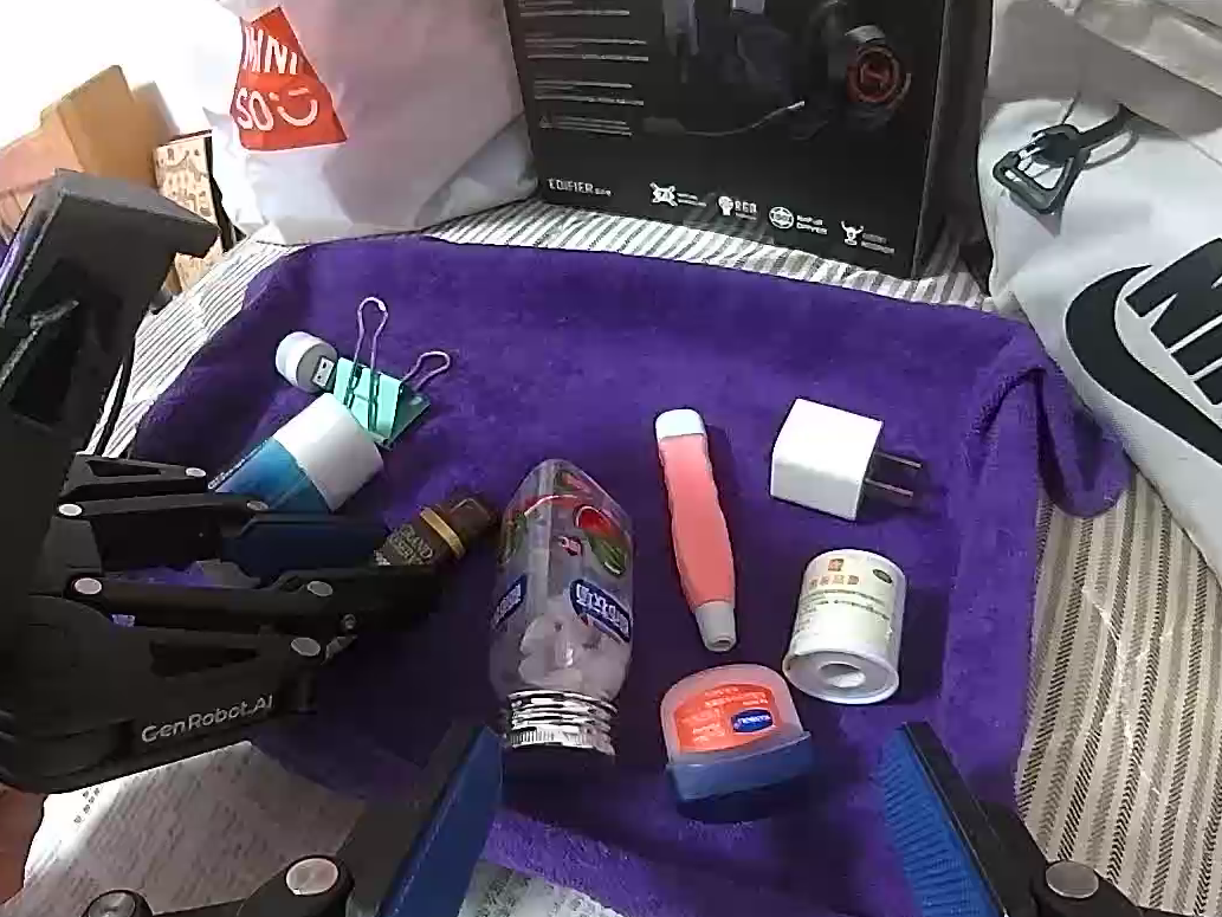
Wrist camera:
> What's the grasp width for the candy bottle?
36 millimetres
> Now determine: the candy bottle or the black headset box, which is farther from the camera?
the black headset box
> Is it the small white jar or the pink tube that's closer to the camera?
the small white jar
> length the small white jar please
40 millimetres
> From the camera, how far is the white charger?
208 millimetres
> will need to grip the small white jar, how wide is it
27 millimetres
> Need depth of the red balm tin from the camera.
168 millimetres
